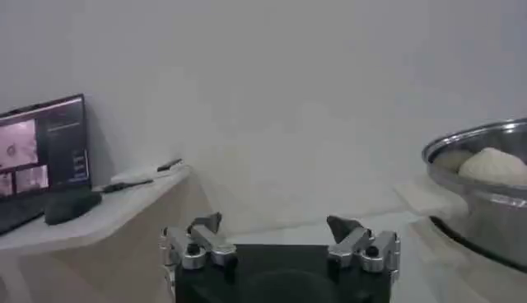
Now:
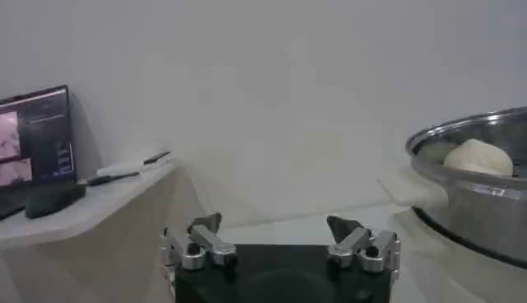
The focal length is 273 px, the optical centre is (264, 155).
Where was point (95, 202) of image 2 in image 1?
[110, 210]
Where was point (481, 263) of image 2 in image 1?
[503, 274]
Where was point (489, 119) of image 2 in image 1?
[505, 128]
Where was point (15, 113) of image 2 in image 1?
[33, 121]
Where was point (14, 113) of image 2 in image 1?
[33, 121]
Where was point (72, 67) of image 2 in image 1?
[88, 77]
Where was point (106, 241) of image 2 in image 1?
[118, 247]
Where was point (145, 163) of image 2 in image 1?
[158, 170]
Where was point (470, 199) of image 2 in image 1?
[490, 210]
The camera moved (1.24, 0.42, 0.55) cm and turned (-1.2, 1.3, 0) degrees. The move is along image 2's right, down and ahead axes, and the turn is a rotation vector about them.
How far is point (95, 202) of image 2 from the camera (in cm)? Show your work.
Same point in image 1: (110, 210)
Lens distortion: small
Without the rotation = (110, 210) rotated by (1.2, -1.3, 0) degrees = (102, 205)
Disparity in x = 102 - 95 = 7 px, too small to triangulate
Depth ~ 47.3 cm
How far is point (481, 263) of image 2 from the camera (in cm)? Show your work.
Same point in image 1: (503, 274)
Lens distortion: small
Without the rotation = (503, 274) rotated by (1.2, -1.3, 0) degrees = (490, 265)
Disparity in x = 490 - 481 = 9 px, too small to triangulate
Depth ~ 24.6 cm
